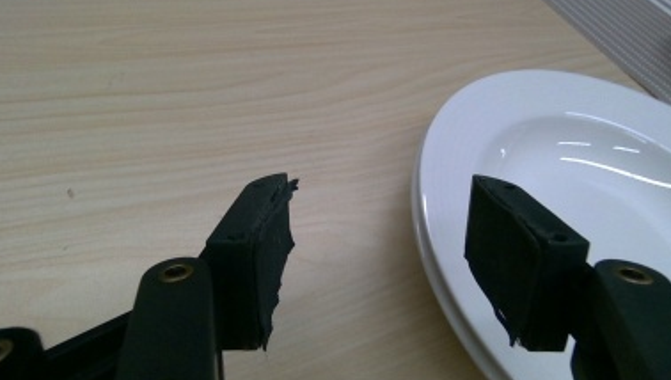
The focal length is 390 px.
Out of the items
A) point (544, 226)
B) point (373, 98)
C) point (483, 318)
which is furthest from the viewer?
point (373, 98)

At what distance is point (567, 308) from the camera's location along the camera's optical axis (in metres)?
0.072

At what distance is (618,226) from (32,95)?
330 millimetres

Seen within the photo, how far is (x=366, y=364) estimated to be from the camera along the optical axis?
16.0cm

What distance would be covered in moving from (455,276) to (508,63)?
23.4cm

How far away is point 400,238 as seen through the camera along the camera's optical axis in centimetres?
19.7

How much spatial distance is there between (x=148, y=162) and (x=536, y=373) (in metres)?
0.195

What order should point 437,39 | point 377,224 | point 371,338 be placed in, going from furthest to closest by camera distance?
point 437,39 > point 377,224 > point 371,338

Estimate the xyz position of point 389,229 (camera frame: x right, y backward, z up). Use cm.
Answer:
(2.8, -19.9, -2.1)

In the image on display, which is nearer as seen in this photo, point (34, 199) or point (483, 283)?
point (483, 283)

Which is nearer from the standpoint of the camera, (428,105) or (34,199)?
(34,199)

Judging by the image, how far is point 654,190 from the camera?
0.702 ft

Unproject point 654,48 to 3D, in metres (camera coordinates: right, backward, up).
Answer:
(0.306, -0.356, 0.136)

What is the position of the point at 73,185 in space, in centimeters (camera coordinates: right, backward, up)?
(-12.6, -18.9, 0.2)

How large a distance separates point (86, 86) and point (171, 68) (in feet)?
0.158

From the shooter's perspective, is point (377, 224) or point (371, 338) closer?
point (371, 338)

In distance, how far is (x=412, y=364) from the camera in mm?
162

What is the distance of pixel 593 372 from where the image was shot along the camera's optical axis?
6.5 centimetres

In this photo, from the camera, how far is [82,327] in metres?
0.154

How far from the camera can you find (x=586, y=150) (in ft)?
0.723

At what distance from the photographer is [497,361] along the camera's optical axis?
12.2cm

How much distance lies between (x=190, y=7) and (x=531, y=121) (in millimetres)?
249
